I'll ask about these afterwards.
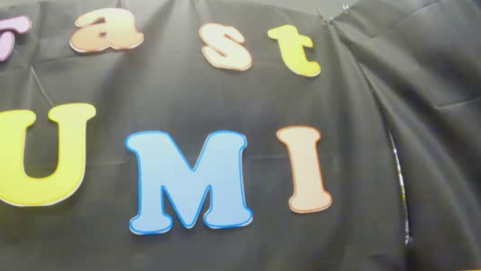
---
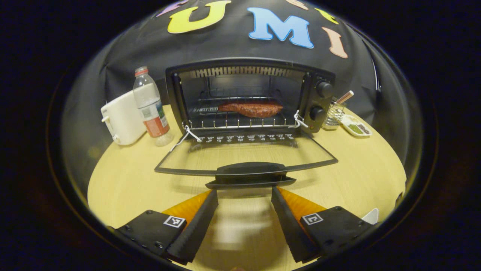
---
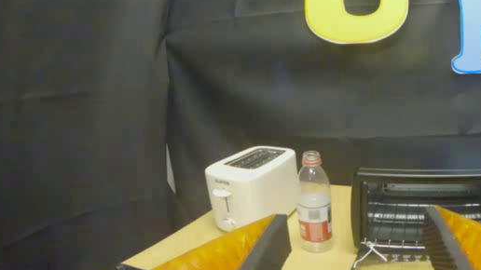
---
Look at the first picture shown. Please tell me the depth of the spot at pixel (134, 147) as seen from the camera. Approximately 81.1cm
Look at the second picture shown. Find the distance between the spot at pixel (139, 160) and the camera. Approximately 22.9cm
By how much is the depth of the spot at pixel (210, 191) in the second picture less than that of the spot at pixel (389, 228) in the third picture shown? 38.3cm
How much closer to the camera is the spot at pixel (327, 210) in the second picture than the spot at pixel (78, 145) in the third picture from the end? 68.1cm
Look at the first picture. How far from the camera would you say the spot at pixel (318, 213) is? Approximately 97.7cm
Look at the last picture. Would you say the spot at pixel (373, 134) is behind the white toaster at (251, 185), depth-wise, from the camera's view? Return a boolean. True
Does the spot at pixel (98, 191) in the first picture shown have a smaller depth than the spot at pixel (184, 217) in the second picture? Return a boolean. False
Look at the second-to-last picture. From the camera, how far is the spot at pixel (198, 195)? Approximately 12.0cm
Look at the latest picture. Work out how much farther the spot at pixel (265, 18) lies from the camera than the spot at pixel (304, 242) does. Approximately 31.8cm
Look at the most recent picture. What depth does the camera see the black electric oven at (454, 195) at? Approximately 54.4cm
